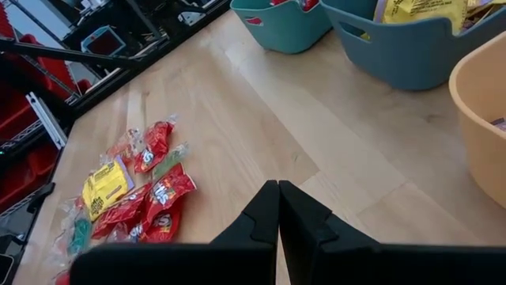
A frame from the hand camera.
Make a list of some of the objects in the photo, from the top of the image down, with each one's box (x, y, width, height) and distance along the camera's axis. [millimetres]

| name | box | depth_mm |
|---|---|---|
| blue plastic bin | [321, 0, 185, 90] | 195 |
| blue plastic bin | [231, 0, 100, 54] | 326 |
| orange plastic bin | [449, 32, 57, 175] | 143 |
| red plastic bin | [15, 34, 76, 66] | 1508 |
| red plastic bin | [0, 82, 38, 58] | 1406 |
| red candy bag | [134, 115, 43, 58] | 379 |
| red plastic bin | [28, 142, 30, 35] | 1649 |
| clear plastic candy wrapper | [152, 142, 37, 40] | 337 |
| yellow candy bag | [82, 156, 52, 66] | 361 |
| red plastic bin | [0, 160, 45, 52] | 1749 |
| red candy bag | [143, 163, 53, 67] | 289 |
| red candy bag | [92, 183, 60, 56] | 286 |
| clear plastic candy wrapper | [47, 197, 45, 73] | 318 |
| red candy bag | [140, 199, 43, 44] | 260 |

